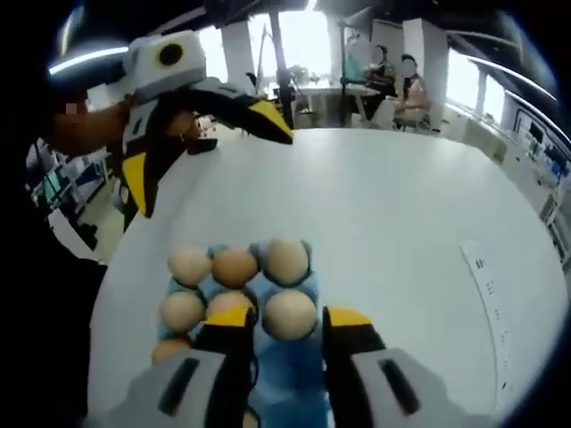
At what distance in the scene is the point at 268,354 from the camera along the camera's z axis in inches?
4.00

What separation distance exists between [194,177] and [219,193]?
0.247 ft

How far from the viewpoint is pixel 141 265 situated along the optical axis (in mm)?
177

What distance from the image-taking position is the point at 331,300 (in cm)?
15.1

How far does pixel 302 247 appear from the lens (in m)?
0.138

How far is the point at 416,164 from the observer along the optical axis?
28.1cm

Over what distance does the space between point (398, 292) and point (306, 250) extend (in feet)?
0.342

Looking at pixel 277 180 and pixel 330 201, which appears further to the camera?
pixel 277 180

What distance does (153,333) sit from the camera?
126 millimetres

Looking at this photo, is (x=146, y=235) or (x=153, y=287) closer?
(x=153, y=287)

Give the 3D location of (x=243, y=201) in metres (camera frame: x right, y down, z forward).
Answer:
(-0.057, -0.023, 0.234)

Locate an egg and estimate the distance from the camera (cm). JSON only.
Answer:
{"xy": [289, 314], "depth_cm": 9.6}

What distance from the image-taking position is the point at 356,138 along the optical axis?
33.7 cm

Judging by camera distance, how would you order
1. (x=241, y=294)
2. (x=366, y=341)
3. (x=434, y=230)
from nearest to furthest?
(x=366, y=341) → (x=241, y=294) → (x=434, y=230)

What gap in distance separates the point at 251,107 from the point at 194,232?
0.507 ft

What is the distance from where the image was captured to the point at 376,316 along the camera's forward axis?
0.449 ft

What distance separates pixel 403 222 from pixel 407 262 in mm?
57

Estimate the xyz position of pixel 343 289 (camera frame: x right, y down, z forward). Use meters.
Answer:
(0.051, 0.063, 0.157)
